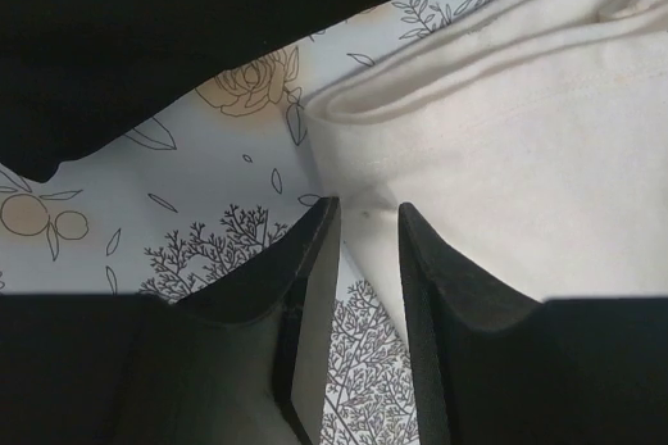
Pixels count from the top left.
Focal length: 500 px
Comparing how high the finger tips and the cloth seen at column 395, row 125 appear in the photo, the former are lower.
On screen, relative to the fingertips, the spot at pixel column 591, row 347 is lower.
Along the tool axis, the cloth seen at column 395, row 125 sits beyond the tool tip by 0.02 m.
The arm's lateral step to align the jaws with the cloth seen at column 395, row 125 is 0.01 m right.
